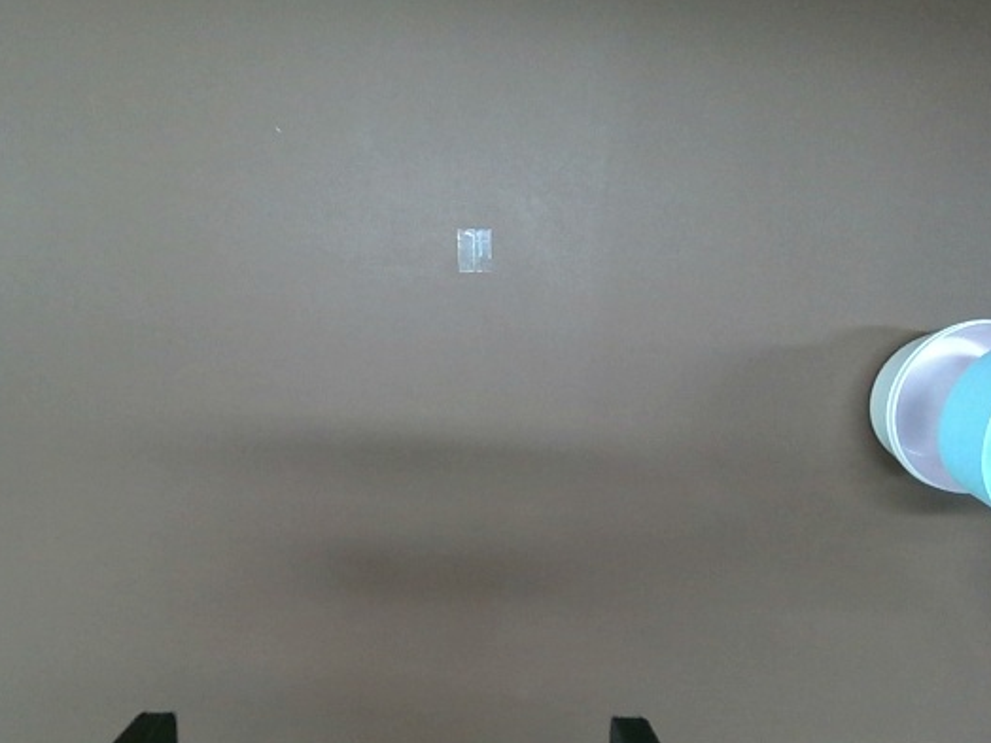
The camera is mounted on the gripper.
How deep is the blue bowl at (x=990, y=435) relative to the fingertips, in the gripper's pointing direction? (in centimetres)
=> Approx. 26.0 cm.
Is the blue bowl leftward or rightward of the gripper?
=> Right.
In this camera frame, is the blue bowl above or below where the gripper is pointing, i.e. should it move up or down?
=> Up.
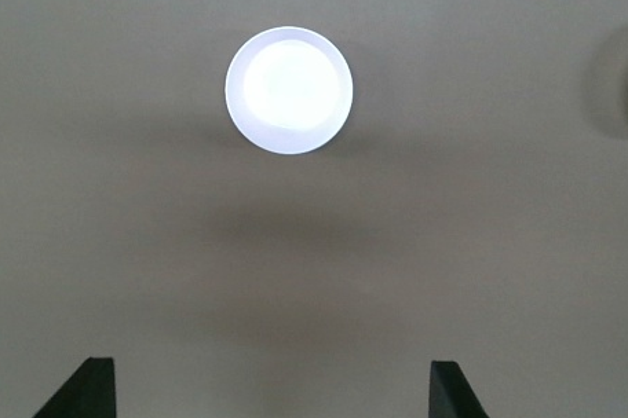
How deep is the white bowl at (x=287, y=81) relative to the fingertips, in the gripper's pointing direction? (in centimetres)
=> Approx. 37.9 cm.
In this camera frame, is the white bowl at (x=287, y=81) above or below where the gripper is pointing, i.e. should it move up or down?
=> Up.
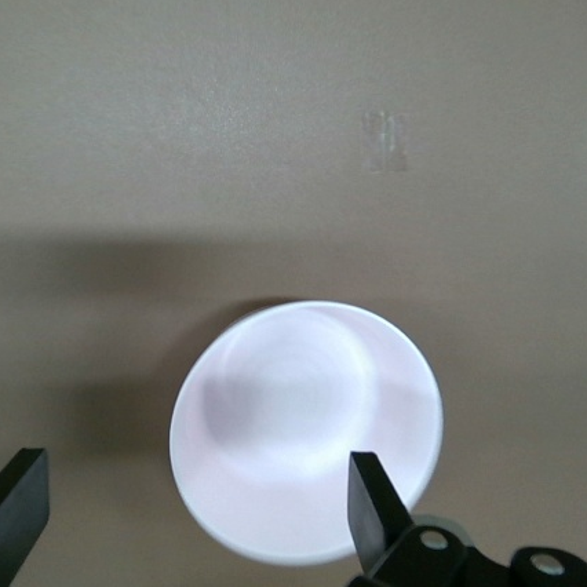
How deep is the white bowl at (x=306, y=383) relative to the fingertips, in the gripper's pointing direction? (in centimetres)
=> Approx. 9.9 cm.
